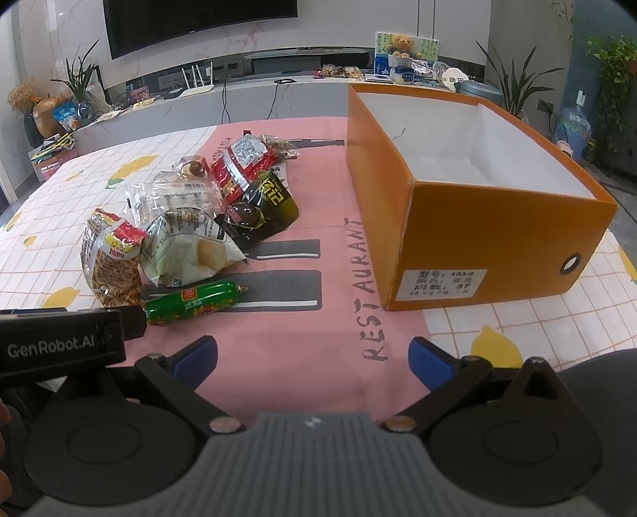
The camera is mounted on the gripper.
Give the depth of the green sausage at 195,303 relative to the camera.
0.211 m.

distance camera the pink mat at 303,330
0.212 m.

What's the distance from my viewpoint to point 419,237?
0.167 m.

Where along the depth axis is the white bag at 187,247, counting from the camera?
0.221 m.

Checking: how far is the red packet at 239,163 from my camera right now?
0.326 m.

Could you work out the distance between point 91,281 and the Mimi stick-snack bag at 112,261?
0.034 m.

